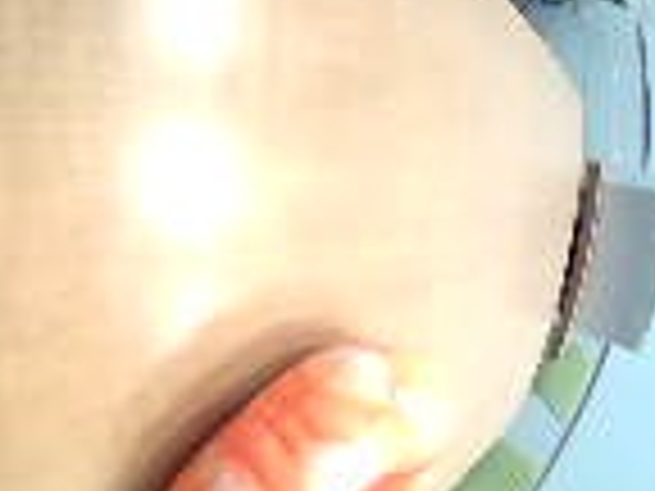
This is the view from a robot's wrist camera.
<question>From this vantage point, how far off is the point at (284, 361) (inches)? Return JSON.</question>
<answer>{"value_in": 3.4}</answer>
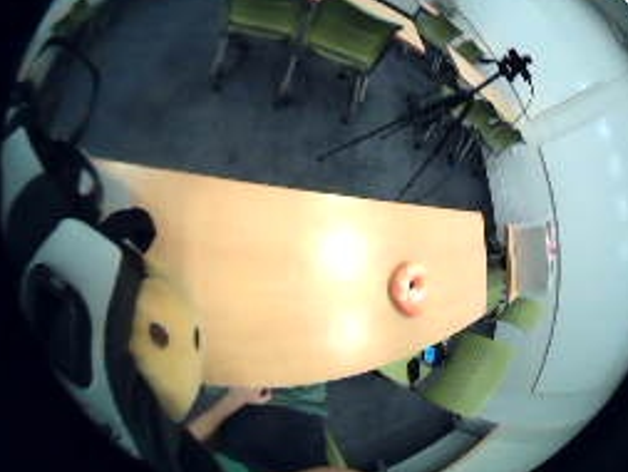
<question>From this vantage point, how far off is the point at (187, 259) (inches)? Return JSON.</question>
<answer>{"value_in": 13.3}</answer>
